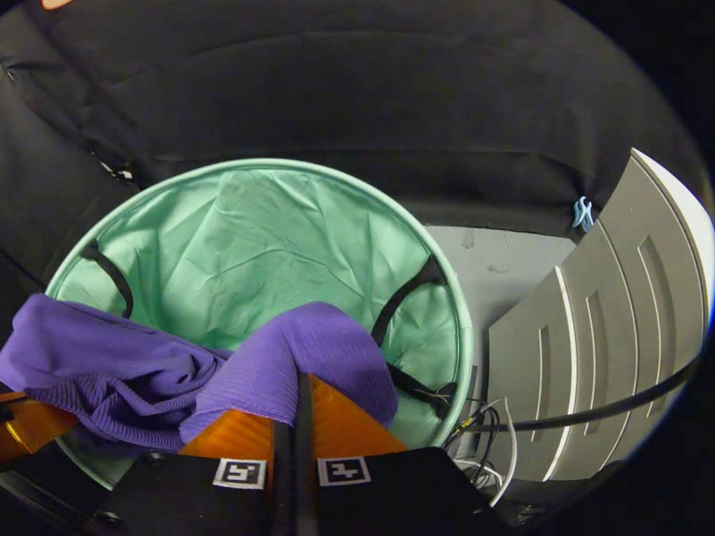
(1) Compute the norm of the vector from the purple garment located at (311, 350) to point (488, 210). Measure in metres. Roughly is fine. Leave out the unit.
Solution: 0.93
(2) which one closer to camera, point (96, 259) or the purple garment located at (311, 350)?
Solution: purple garment located at (311, 350)
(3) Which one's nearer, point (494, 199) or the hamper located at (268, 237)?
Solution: hamper located at (268, 237)
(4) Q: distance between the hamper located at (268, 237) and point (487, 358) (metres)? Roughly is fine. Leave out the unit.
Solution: 0.65
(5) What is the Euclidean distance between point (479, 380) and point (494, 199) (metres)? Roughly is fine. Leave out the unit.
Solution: 0.61
